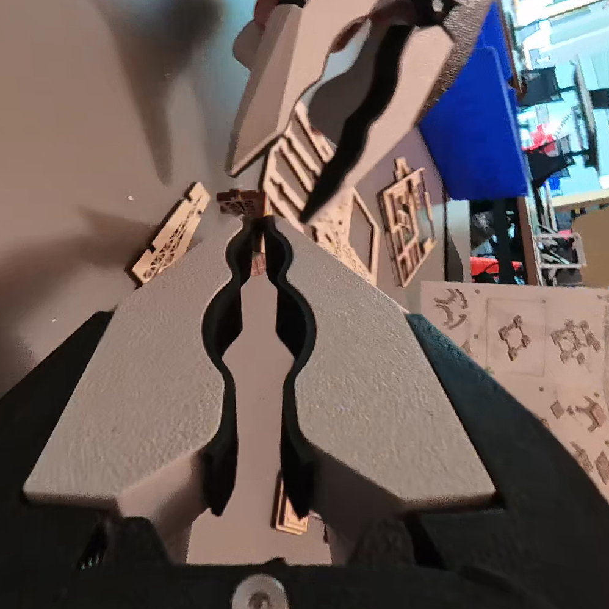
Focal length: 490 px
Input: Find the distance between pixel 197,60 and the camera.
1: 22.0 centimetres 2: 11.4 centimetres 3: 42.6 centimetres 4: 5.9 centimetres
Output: 1
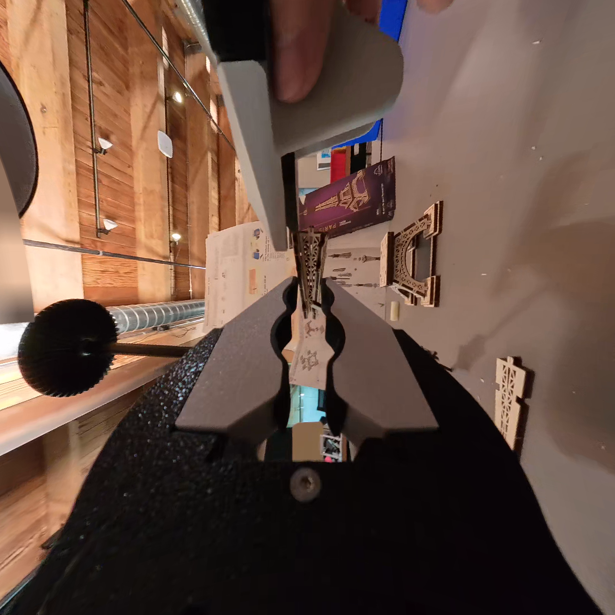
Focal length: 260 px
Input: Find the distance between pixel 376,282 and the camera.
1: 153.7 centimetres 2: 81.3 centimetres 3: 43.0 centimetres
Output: 3
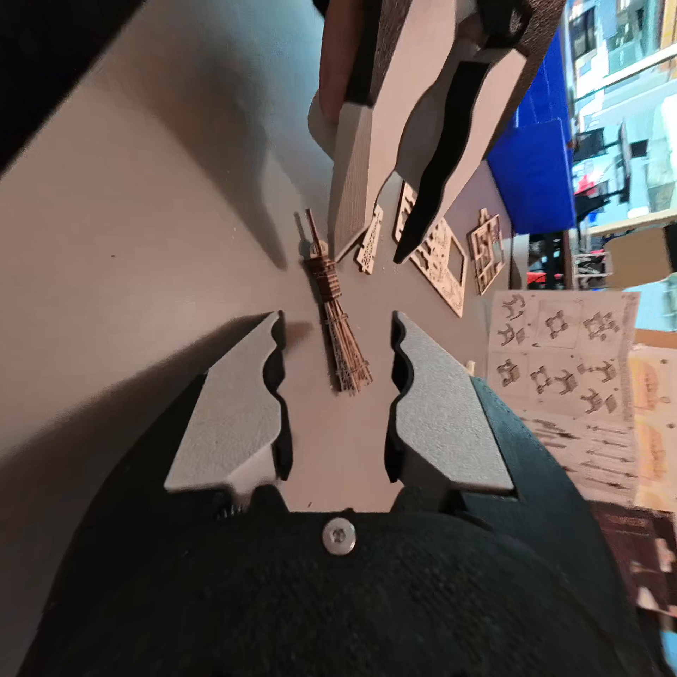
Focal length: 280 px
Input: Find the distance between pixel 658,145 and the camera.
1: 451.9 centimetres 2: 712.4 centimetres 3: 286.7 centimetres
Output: 1
